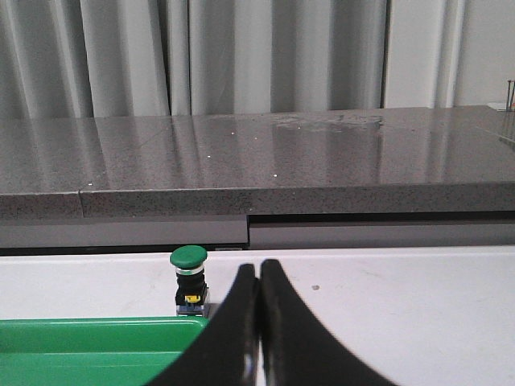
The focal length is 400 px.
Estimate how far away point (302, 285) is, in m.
0.484
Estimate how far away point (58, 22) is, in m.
1.074
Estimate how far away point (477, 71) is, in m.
1.070
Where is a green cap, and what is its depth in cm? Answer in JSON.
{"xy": [188, 256], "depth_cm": 40.9}
